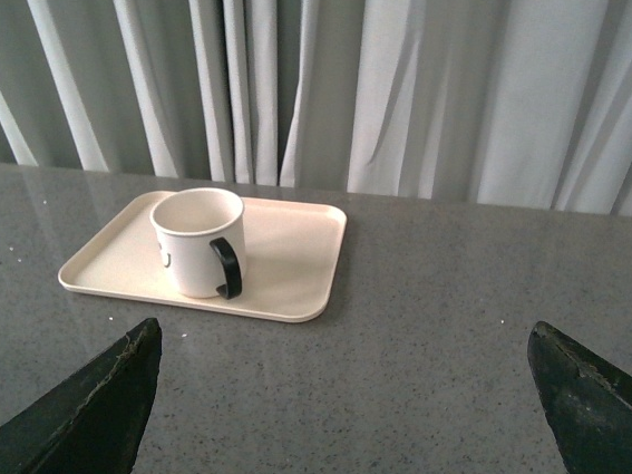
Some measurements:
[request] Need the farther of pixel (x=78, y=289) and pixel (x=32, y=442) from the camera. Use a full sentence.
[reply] From the camera's viewpoint, the farther of pixel (x=78, y=289) and pixel (x=32, y=442) is pixel (x=78, y=289).
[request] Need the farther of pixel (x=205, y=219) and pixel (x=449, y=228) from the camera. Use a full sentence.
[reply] From the camera's viewpoint, the farther of pixel (x=205, y=219) and pixel (x=449, y=228) is pixel (x=449, y=228).
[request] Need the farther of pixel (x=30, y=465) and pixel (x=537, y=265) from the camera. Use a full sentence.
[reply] From the camera's viewpoint, the farther of pixel (x=30, y=465) and pixel (x=537, y=265) is pixel (x=537, y=265).
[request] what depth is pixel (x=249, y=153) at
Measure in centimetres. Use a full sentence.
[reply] From where the picture was taken, pixel (x=249, y=153) is about 68.8 centimeters away.
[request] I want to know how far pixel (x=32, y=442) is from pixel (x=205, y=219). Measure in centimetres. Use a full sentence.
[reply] The vector from pixel (x=32, y=442) to pixel (x=205, y=219) has a length of 45.9 centimeters.
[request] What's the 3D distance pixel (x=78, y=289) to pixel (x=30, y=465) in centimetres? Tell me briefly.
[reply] Straight-line distance, pixel (x=78, y=289) to pixel (x=30, y=465): 47.2 centimeters.
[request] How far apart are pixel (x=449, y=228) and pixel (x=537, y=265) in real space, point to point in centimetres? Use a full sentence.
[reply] The segment joining pixel (x=449, y=228) and pixel (x=537, y=265) has a length of 12.1 centimeters.
